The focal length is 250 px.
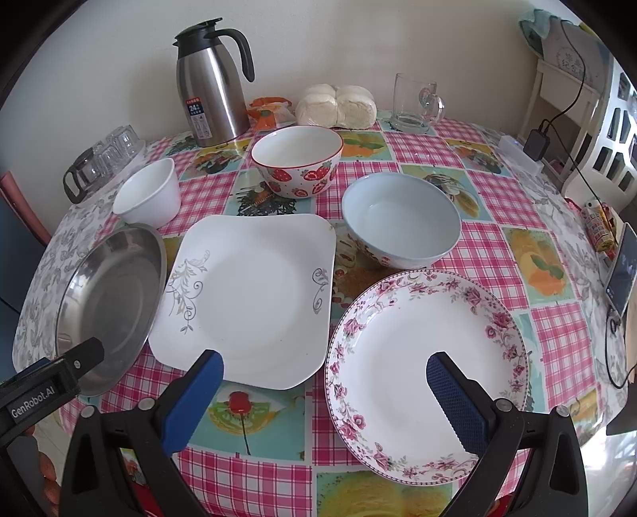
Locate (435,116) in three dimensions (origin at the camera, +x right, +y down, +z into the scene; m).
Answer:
(0.209, -0.306, 0.344)

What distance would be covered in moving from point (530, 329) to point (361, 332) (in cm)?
19.8

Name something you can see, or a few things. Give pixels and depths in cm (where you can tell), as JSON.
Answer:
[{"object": "pale blue bowl", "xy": [400, 221], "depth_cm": 23.9}, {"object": "glass mug", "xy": [414, 103]}, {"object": "phone", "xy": [621, 271]}, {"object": "square white plate", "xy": [255, 294], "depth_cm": 22.5}, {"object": "floral round plate", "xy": [391, 358], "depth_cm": 19.1}, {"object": "white square bowl", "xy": [147, 195]}]

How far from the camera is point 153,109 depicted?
42.6 centimetres

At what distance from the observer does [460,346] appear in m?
0.19

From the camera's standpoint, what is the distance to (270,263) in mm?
241

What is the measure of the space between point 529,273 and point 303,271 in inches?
10.96

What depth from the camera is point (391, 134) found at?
386mm

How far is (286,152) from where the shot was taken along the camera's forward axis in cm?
31.1

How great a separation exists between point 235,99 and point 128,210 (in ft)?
1.01

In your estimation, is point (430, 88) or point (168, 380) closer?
point (168, 380)

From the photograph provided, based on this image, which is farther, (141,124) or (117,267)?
(141,124)

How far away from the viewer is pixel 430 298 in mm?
211

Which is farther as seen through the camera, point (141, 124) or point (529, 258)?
point (141, 124)

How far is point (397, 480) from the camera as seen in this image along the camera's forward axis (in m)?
0.12

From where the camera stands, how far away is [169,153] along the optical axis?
424mm

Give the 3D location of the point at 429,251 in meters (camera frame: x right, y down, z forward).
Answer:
(0.098, -0.027, 0.209)

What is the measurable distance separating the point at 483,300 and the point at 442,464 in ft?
0.49
